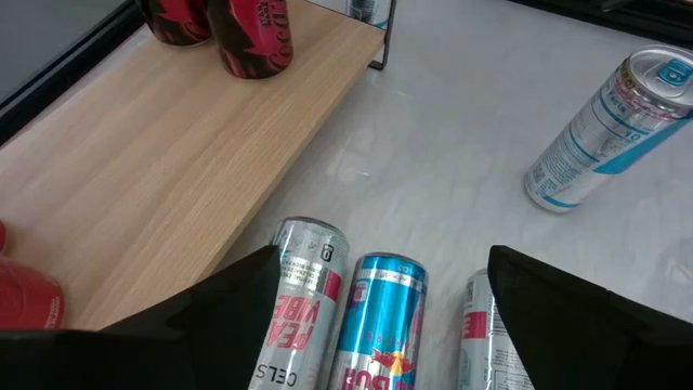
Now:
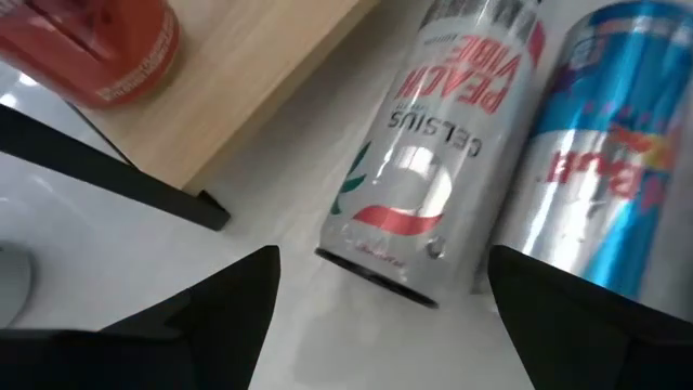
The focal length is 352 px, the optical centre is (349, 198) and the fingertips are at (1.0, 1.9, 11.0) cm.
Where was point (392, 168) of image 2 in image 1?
out of view
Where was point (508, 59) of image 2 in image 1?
[310, 306]
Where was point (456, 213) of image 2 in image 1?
out of view
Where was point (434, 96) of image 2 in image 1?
[264, 346]
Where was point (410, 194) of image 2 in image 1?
out of view
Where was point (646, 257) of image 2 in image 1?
out of view
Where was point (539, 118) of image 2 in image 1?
[341, 335]
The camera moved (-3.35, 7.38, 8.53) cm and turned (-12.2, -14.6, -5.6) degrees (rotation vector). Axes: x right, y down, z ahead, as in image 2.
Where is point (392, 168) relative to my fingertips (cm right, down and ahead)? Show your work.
Same point in image 1: out of view, so can't triangulate
Estimated depth ≈ 12.3 cm
Right of the camera = (x - centre x) * depth / focal length = (392 - 349) * 12.3 / 352 = 1.5 cm
Down from the camera = (y - centre y) * depth / focal length = (168 - 198) * 12.3 / 352 = -1.0 cm
From the fingertips = (right, down, depth) - fingertips = (1.5, -1.0, 12.3) - (1.0, 1.9, 11.0) = (0.5, -2.9, 1.3) cm
If I closed now, would that point be between the fingertips? no
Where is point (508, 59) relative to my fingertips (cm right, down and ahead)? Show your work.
Same point in image 1: (310, 306)
Lens distortion: small
With the camera's turn undone = (310, 306) rotated by (12.2, 14.6, 5.6) degrees = (394, 228)
Parallax in y = 228 - 59 = 169 px
Pixels from centre = 228 - 198 = 30 px
Depth = (focal length * move down - pixels from centre * move ahead) / parallax = (352 * 7.38 - 30 * 8.53) / 169 = (2597.76 - 255.9) / 169 = 2341.86 / 169 = 13.9 cm
Right of the camera = (x - centre x) * depth / focal length = (508 - 349) * 13.9 / 352 = 6.3 cm
Down from the camera = (y - centre y) * depth / focal length = (59 - 198) * 13.9 / 352 = -5.5 cm
From the fingertips = (right, down, depth) - fingertips = (6.3, -5.5, 13.9) - (1.0, 1.9, 11.0) = (5.3, -7.4, 2.9) cm
If I closed now, would that point be between the fingertips? no
